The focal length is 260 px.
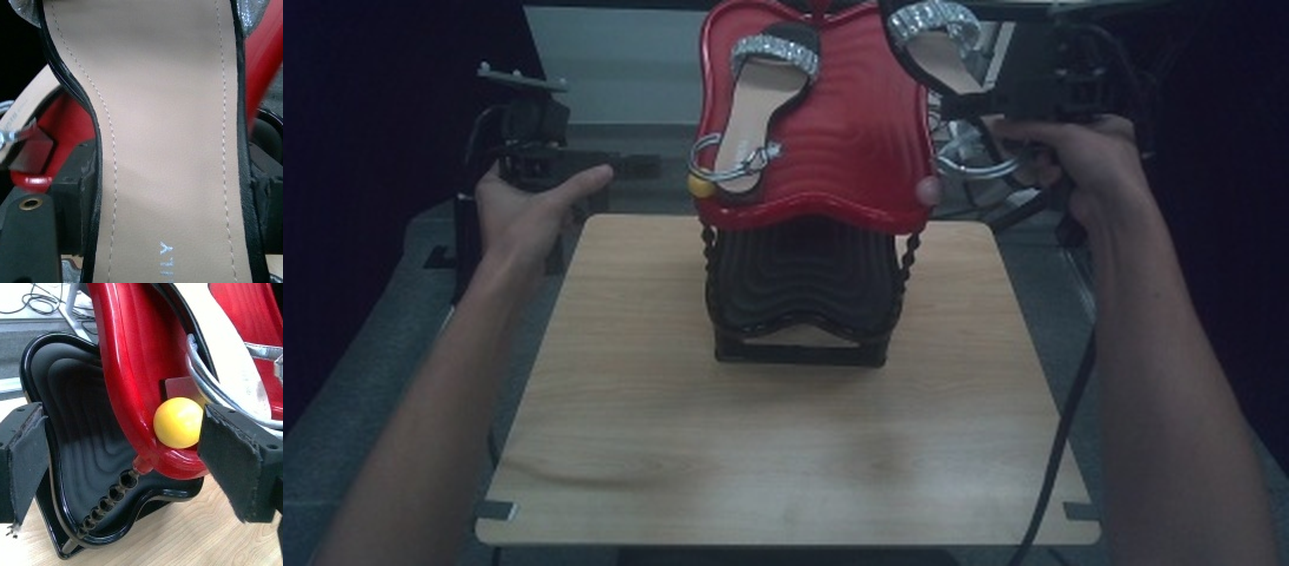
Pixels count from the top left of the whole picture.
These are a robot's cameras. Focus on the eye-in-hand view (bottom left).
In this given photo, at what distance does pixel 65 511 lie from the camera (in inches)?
12.42

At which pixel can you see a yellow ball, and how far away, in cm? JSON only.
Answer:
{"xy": [177, 422], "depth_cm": 15.2}

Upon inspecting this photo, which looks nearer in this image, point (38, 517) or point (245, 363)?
point (245, 363)

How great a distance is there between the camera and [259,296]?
0.326 meters

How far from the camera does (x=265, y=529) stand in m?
0.616

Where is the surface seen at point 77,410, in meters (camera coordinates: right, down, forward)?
(-0.093, -0.020, 0.360)

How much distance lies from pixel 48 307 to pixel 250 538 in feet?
6.483

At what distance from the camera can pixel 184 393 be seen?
177 mm

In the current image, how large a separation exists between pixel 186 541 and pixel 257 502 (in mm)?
472

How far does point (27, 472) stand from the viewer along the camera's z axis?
85 mm

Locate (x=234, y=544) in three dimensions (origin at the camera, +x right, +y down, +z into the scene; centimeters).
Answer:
(18.6, 24.5, 55.1)

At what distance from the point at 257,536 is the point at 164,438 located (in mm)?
547

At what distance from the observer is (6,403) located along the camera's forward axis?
0.499 m

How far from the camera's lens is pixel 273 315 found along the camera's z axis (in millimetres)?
331

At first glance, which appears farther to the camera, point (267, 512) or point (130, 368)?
point (130, 368)

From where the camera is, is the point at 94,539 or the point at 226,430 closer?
the point at 226,430

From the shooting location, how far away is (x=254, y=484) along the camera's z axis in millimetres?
78

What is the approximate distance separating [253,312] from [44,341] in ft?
0.850
